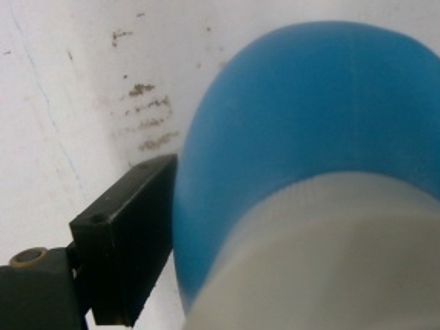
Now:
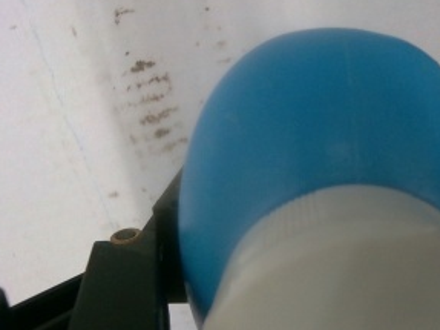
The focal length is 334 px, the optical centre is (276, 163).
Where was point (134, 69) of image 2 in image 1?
[132, 93]
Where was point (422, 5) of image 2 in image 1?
[435, 20]
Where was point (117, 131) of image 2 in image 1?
[114, 157]
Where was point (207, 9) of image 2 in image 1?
[209, 30]
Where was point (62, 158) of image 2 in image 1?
[57, 187]
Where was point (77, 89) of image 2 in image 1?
[73, 115]
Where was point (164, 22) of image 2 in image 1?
[164, 43]
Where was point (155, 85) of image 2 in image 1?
[155, 109]
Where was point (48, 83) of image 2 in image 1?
[43, 109]
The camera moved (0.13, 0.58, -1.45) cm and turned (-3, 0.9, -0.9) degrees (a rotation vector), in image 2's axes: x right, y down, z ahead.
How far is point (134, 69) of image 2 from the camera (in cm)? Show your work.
Match in image 1: (132, 93)
Lens distortion: small
With the camera's turn undone = (132, 93) rotated by (3, -0.9, 0.9) degrees = (125, 72)
Parallax in x = 125 − 134 = -9 px, too small to triangulate
Depth by eye ≈ 21.7 cm
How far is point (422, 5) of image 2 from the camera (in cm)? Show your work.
Match in image 1: (435, 20)
Lens distortion: small
With the camera's turn undone = (435, 20) rotated by (3, -0.9, 0.9) degrees = (435, 3)
Parallax in x = 435 − 422 = 13 px
Pixels from centre = 435 − 276 = 159 px
Depth = (focal length × move right − pixels from centre × move ahead) / parallax = (334 × 0.13 − 159 × (-1.45)) / 13 = (43.42 − (-230.55)) / 13 = 273.97 / 13 = 21.1 cm
